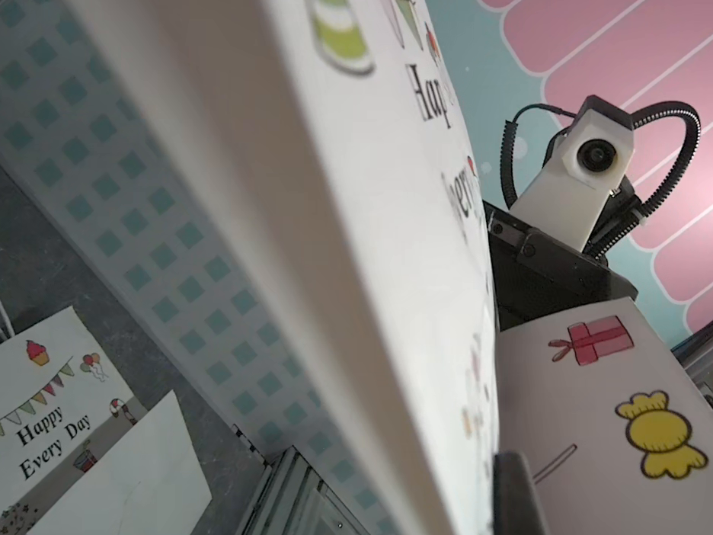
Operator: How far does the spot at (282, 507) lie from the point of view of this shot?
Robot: It's about 3.7 inches away.
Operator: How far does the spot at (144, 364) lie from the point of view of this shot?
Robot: It's about 29.9 inches away.
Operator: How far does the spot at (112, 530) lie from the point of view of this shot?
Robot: It's about 22.7 inches away.
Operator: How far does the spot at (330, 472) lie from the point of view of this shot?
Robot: It's about 35.4 inches away.
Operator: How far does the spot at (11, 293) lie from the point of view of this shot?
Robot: It's about 26.5 inches away.
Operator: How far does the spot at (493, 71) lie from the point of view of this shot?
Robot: It's about 27.1 inches away.
